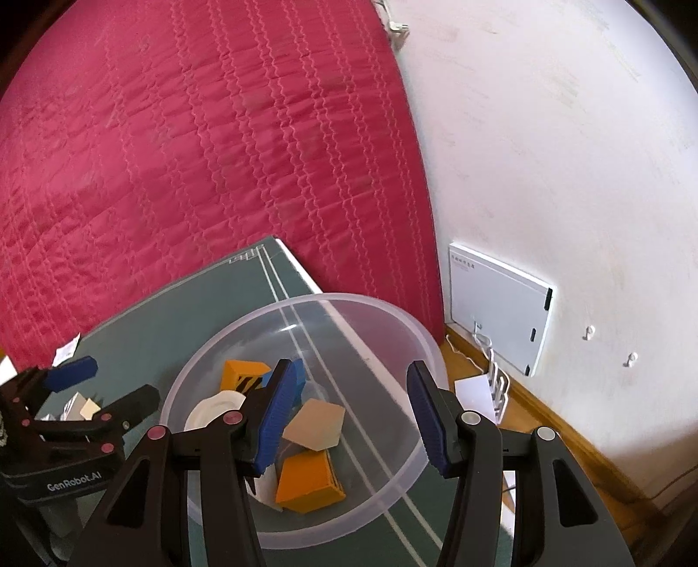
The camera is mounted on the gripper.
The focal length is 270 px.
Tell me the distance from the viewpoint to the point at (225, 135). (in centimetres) 51.5
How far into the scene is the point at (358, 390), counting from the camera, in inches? 8.0
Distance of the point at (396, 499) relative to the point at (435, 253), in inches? 35.4
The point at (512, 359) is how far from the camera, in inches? 29.4
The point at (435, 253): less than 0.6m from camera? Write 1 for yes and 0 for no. 0
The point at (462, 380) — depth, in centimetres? 93.8
